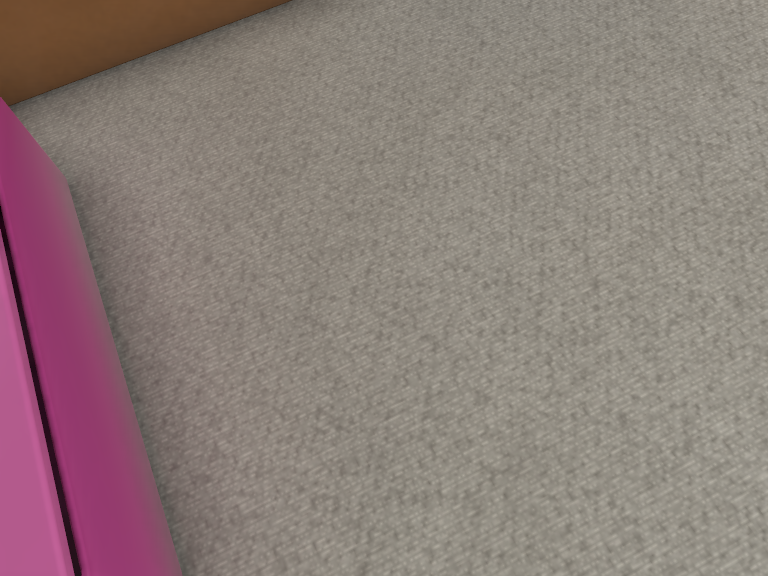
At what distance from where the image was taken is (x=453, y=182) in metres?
0.388

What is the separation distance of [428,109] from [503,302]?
0.483ft

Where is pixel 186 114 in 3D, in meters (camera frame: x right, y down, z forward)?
(-0.133, -0.117, 0.431)

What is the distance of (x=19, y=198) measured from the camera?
0.984ft

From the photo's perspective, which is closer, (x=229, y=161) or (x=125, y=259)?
(x=125, y=259)

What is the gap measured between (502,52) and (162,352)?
0.966ft

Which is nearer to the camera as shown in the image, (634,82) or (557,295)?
(557,295)

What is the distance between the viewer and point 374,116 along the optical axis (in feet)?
1.371

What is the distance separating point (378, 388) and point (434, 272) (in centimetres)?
7.4

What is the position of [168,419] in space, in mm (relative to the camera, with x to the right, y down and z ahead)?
(-110, 67, 329)

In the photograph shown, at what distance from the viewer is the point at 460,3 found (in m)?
0.464

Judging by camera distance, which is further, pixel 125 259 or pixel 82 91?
pixel 82 91

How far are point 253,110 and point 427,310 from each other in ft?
0.621

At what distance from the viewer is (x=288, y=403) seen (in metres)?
0.328

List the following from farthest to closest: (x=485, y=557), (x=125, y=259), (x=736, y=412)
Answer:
(x=125, y=259) > (x=736, y=412) > (x=485, y=557)

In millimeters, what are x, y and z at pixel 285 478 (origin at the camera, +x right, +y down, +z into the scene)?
(-48, 92, 310)

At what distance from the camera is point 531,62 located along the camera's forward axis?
1.414 ft

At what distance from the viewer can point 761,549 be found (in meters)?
0.280

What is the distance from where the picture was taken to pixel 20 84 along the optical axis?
1.433ft

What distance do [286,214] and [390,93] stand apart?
114mm

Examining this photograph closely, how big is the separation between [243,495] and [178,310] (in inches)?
4.39

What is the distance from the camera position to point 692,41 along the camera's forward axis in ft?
1.409

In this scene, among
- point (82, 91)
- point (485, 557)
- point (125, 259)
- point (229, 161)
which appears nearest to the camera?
point (485, 557)
